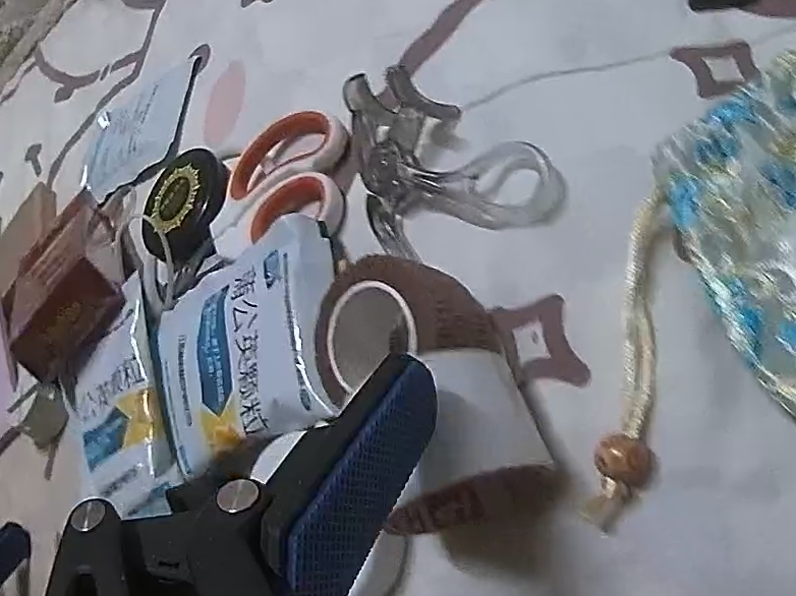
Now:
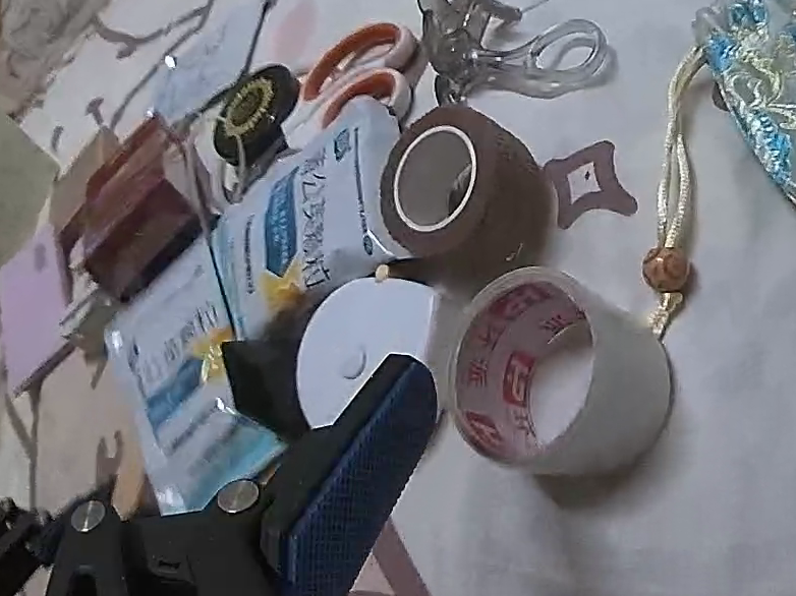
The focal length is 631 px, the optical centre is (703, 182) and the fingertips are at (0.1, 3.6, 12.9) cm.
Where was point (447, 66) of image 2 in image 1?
[378, 182]
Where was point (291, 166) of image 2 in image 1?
[221, 283]
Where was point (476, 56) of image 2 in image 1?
[410, 175]
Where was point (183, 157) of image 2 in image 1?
[112, 240]
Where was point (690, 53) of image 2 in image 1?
[650, 196]
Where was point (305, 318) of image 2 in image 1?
[247, 459]
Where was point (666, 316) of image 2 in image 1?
[622, 506]
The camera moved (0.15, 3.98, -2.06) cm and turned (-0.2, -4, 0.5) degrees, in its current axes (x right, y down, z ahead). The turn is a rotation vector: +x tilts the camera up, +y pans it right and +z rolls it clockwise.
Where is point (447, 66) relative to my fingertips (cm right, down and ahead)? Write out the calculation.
Same point in image 1: (378, 182)
Lens distortion: too large to triangulate
Estimated depth ≈ 20.0 cm
Right of the camera ≈ -8.7 cm
Down from the camera ≈ -4.0 cm
From the fingertips = (right, down, depth) - fingertips = (-8.7, -4.0, 20.0) - (0.1, 3.6, 12.9) = (-8.8, -7.6, 7.1) cm
Between the fingers? no
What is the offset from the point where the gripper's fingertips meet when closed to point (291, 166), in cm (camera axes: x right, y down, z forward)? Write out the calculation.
Same point in image 1: (221, 283)
Lens distortion: too large to triangulate
Estimated depth ≈ 19.4 cm
Right of the camera ≈ -15.0 cm
Down from the camera ≈ -0.6 cm
From the fingertips = (right, down, depth) - fingertips = (-15.0, -0.6, 19.4) - (0.1, 3.6, 12.9) = (-15.1, -4.2, 6.5) cm
Between the fingers? no
